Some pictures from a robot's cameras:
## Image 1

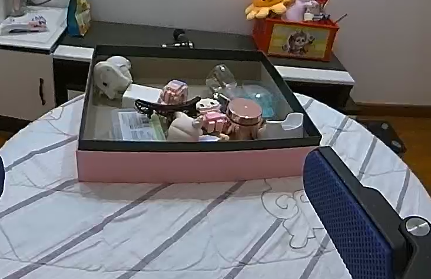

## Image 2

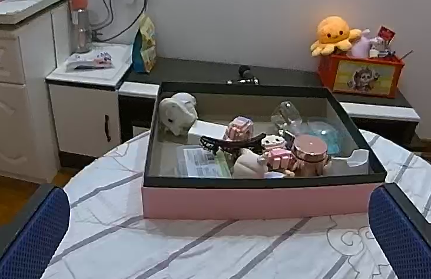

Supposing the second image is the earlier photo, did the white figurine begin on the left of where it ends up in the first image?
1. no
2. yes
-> 1.
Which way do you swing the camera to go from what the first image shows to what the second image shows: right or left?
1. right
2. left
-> 2.
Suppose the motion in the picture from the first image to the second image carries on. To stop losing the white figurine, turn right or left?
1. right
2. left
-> 1.
